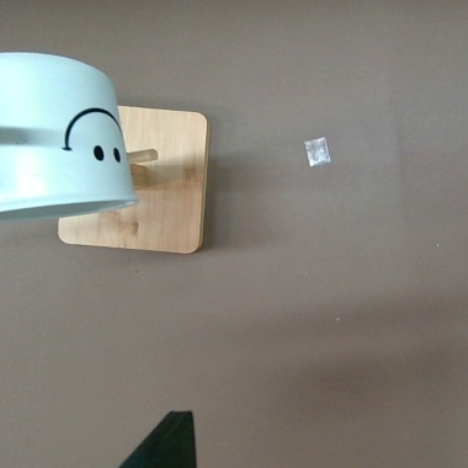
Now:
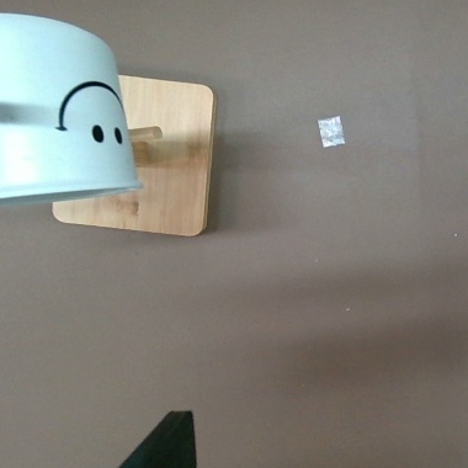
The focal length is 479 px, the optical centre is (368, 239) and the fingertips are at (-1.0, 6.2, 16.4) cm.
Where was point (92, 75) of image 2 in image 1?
[94, 103]
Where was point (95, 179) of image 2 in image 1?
[97, 192]
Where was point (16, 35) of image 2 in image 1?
[29, 70]
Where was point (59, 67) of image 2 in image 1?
[65, 96]
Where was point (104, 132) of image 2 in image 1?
[104, 151]
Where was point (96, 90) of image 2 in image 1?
[98, 115]
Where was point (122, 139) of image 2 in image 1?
[120, 158]
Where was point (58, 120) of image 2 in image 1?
[64, 141]
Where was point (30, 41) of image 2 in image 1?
[40, 74]
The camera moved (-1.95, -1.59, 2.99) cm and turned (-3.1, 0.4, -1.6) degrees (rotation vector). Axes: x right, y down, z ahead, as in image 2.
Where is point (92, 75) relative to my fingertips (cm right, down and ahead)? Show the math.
In image 1: (94, 103)
Lens distortion: small
Corrected for the turn = (94, 103) rotated by (3.1, -0.4, 1.6) degrees = (89, 66)
Parallax in y = 66 - 75 = -9 px, too small to triangulate
Depth by eye ~ 25.4 cm
Right of the camera ~ -14.8 cm
Down from the camera ~ -8.8 cm
Offset = (right, down, depth) - fingertips = (-14.8, -8.8, 25.4) - (-1.0, 6.2, 16.4) = (-13.8, -15.0, 9.0) cm
Would the fingertips close on that exact spot? no
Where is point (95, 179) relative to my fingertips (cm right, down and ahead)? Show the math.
In image 1: (97, 192)
Lens distortion: small
Corrected for the turn = (97, 192) rotated by (3.1, -0.4, 1.6) degrees = (92, 158)
Parallax in y = 158 - 179 = -21 px
Pixels from centre = 158 - 239 = -81 px
Depth = (focal length * move down - pixels from centre * move ahead) / parallax = (479 * (-1.59) - (-81) * 2.99) / (-21) = (-761.61 - (-242.19)) / (-21) = -519.42 / (-21) = 24.7 cm
Right of the camera ~ -14.2 cm
Down from the camera ~ -3.1 cm
Offset = (right, down, depth) - fingertips = (-14.2, -3.1, 24.7) - (-1.0, 6.2, 16.4) = (-13.2, -9.3, 8.3) cm
Would the fingertips close on that exact spot? no
